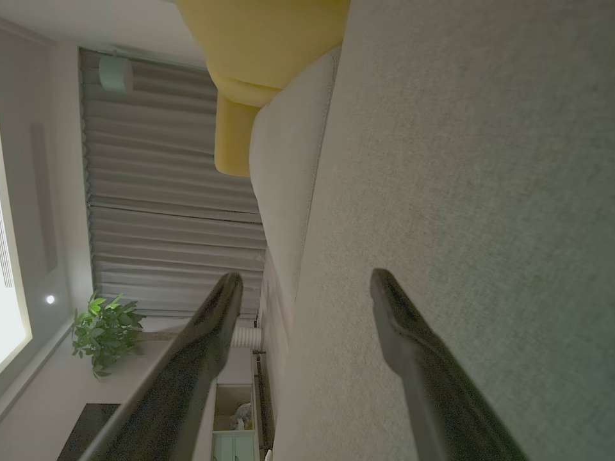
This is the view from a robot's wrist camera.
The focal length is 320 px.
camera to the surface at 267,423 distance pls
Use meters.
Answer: 2.718 m
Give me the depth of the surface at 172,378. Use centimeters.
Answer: 6.5 cm
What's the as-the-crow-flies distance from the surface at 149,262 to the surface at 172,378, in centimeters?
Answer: 428.3 cm
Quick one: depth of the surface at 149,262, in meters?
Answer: 3.868 m
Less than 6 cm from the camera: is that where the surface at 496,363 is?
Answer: no
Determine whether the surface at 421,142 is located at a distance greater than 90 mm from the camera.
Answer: yes
